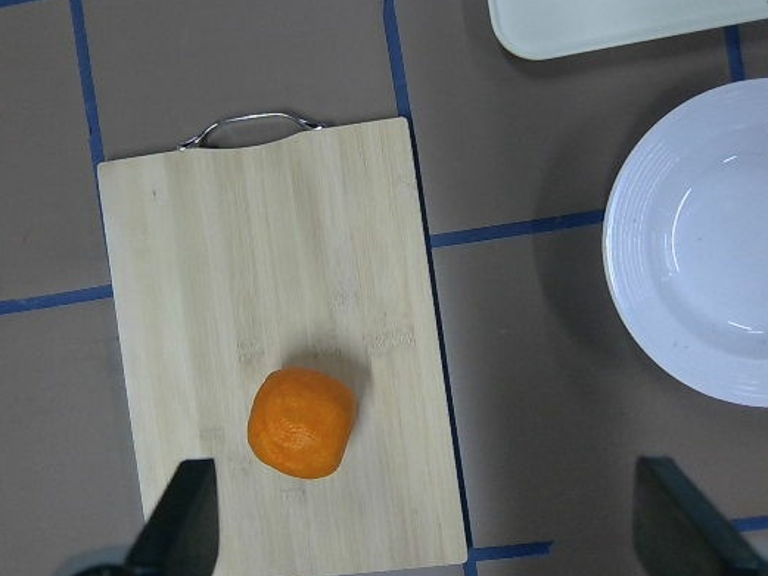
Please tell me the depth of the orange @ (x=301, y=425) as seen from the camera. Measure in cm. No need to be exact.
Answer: About 45 centimetres
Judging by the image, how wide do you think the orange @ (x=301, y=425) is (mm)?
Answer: About 71 millimetres
